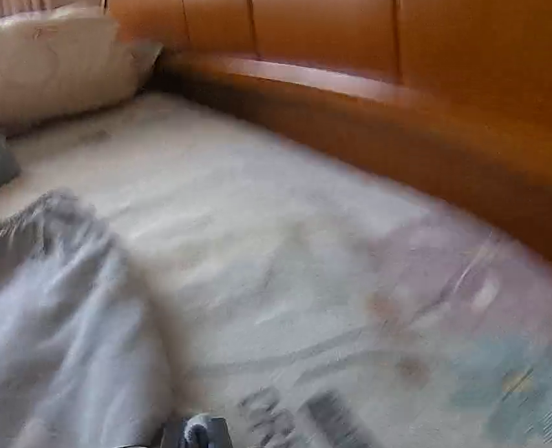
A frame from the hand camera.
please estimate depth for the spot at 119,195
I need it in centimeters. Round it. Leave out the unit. 40
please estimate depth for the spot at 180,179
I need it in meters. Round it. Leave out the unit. 0.41
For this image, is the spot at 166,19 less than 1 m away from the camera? yes
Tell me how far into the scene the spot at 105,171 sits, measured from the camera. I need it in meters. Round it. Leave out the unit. 0.48
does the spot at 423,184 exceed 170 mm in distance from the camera yes
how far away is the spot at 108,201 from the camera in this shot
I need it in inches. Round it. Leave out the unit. 15
